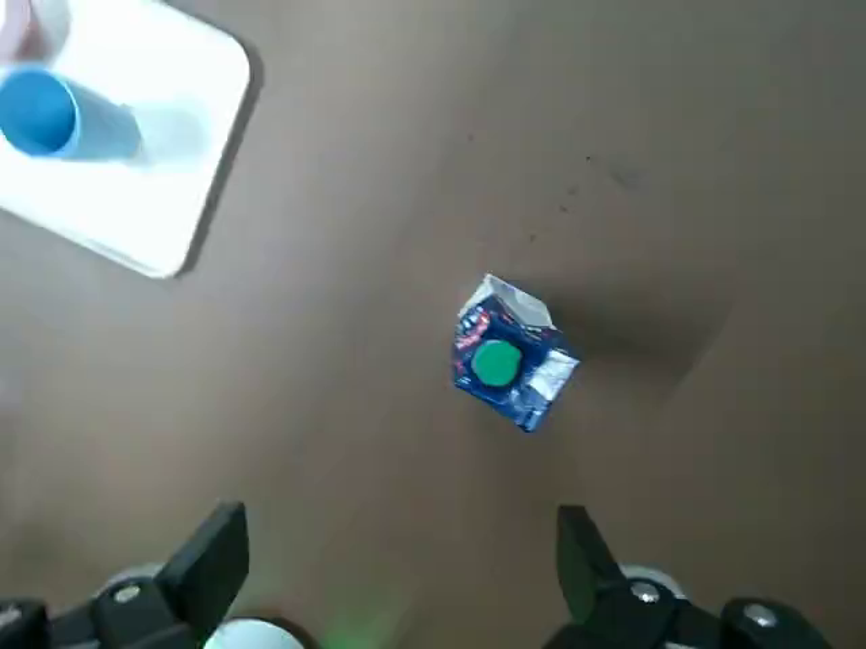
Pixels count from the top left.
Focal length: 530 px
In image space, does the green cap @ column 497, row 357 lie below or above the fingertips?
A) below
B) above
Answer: B
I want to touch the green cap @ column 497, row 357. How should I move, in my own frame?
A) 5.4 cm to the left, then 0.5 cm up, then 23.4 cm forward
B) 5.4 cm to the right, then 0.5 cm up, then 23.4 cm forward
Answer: B
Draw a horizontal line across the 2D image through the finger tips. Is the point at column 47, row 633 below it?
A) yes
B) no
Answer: A
